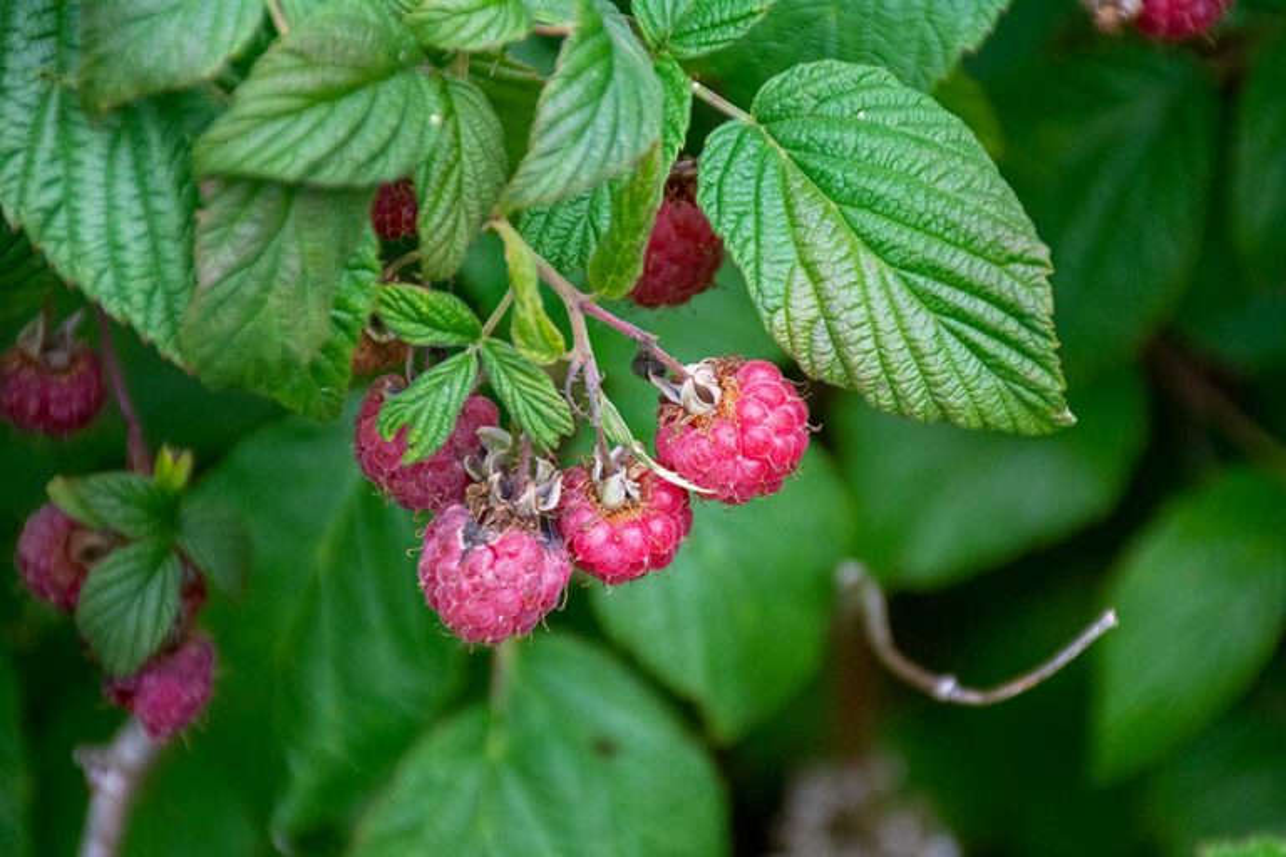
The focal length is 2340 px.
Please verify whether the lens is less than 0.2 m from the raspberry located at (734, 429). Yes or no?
No.
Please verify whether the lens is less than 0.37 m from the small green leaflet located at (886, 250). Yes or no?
Yes.
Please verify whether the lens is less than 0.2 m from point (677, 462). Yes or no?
No.
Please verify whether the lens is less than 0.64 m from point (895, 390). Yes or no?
Yes.
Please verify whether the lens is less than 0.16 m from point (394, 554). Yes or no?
No.
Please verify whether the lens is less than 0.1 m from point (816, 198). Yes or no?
No.
